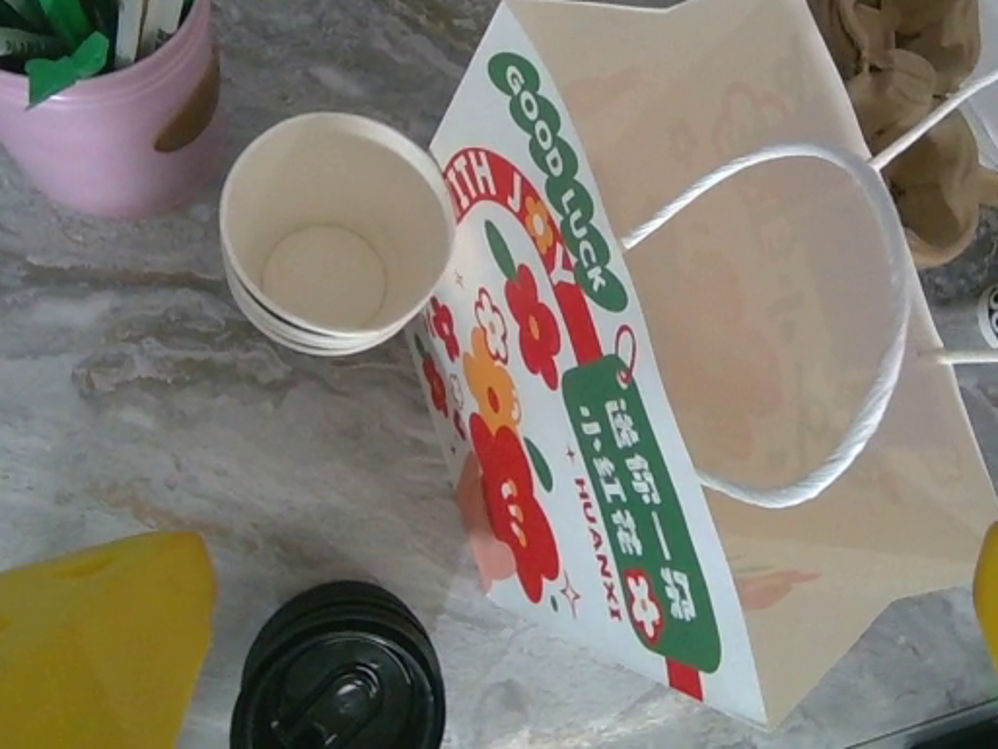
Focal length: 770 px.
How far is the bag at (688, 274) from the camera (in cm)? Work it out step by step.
True span ≈ 20.8 cm
Edge pixels: (664, 11), (730, 710)
Span in the image = √((730 − 664)² + (710 − 11)²) = 702 px
Depth = focal length × true span / span in the image = 770 × 20.8 / 702 = 22.8 cm
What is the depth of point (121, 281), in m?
0.403
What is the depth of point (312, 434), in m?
0.420
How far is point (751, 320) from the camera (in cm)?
33.3
